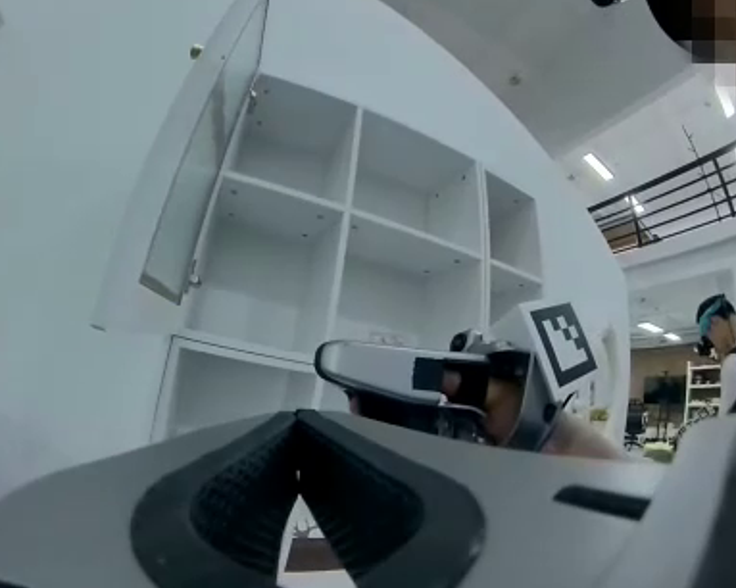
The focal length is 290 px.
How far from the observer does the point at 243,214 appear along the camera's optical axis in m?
0.643

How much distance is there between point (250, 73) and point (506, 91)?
18.017 feet

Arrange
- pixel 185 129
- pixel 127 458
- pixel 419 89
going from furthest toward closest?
pixel 419 89
pixel 185 129
pixel 127 458

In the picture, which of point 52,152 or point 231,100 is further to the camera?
point 52,152

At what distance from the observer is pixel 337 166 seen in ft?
2.403

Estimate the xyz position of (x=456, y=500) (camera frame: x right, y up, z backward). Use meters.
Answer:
(0.022, -0.046, -0.060)

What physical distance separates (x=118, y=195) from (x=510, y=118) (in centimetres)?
195.5

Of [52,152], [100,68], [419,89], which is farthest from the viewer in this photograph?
[419,89]

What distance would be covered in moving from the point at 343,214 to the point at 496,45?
5209 mm

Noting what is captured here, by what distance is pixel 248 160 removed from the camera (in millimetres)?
736

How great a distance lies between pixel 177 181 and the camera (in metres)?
0.238

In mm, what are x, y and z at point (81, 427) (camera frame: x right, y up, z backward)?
(-652, -355, -455)

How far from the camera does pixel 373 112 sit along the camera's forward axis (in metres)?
0.689

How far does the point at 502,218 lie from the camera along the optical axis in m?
1.063

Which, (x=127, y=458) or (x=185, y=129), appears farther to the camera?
(x=185, y=129)

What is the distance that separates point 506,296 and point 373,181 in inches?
23.42

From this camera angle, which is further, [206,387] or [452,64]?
[452,64]

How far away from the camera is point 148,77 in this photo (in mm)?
601

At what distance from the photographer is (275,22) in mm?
861

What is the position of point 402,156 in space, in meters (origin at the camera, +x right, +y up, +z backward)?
(0.120, 0.414, -0.845)

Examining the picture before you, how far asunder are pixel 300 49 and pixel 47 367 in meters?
1.376

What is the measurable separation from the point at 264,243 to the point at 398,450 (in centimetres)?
72.7

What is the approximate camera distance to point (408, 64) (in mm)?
1176
